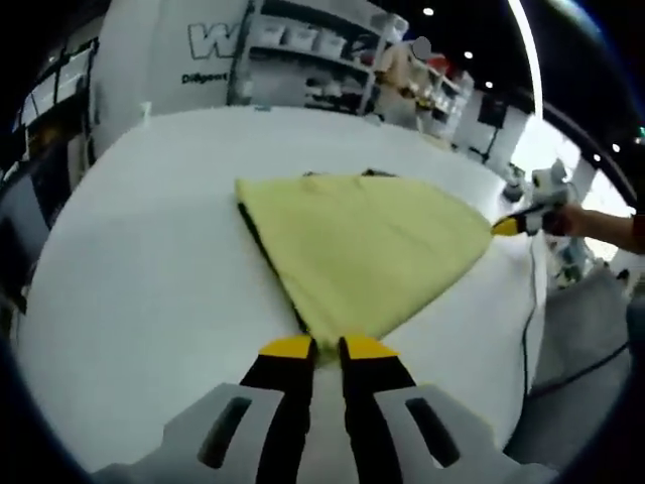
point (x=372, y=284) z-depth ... 16.8 cm
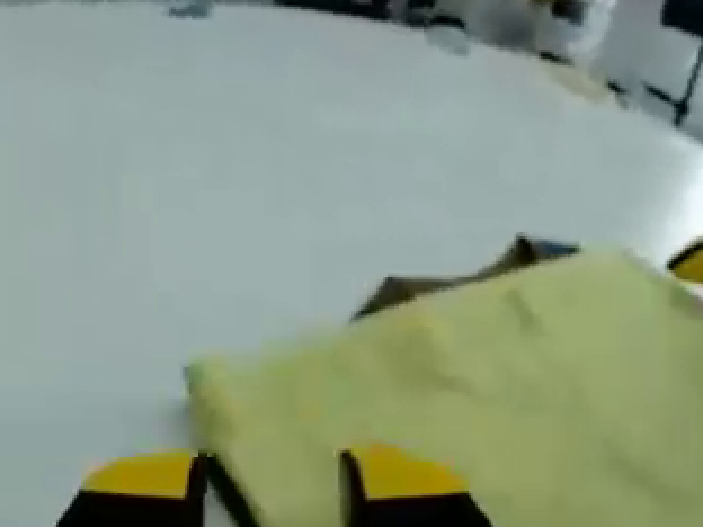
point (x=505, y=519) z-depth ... 15.2 cm
